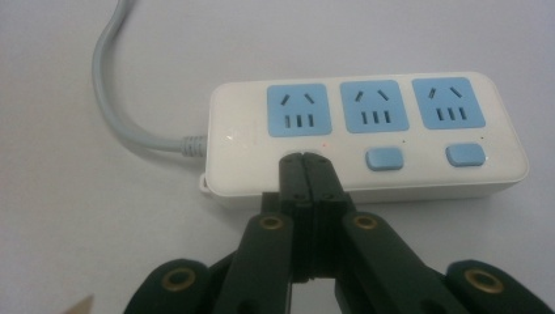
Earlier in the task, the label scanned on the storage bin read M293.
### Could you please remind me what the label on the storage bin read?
The label on the storage bin read M293.

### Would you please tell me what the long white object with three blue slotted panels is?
It is a power strip.

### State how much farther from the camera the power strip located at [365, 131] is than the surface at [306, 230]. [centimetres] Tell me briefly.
Something like 7.2 cm.

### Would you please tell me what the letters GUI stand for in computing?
Graphical user interface

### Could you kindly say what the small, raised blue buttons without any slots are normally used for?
They are normally used to switch the power on and off.

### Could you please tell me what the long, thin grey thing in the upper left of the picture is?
A power cable

